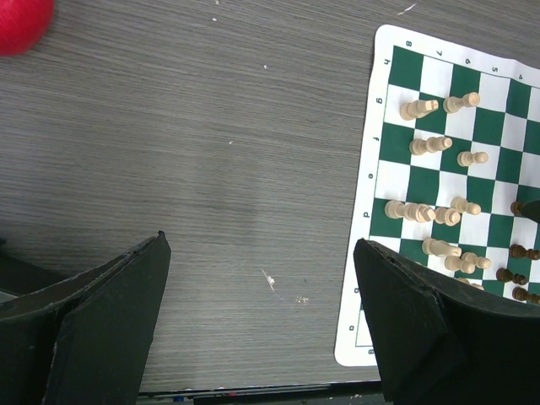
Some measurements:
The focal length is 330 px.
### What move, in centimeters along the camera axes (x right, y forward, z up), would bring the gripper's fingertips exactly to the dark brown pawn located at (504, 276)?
(26.6, 21.9, -6.3)

